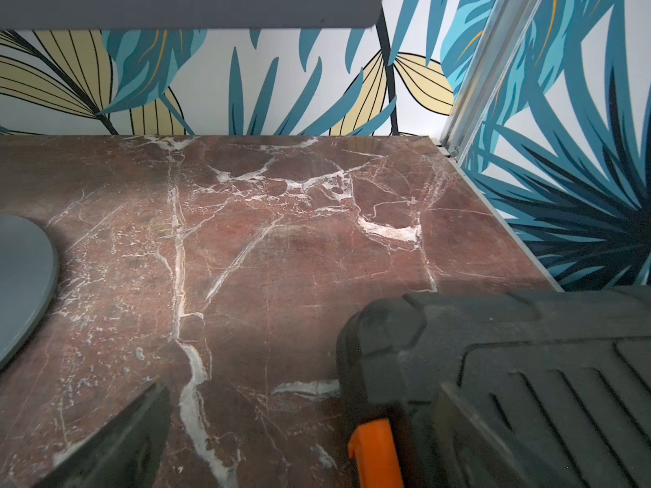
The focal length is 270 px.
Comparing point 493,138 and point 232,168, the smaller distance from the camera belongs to point 232,168.
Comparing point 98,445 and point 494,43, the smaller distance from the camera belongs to point 98,445.
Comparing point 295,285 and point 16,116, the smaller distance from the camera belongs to point 295,285.
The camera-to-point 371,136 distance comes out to 42 cm.
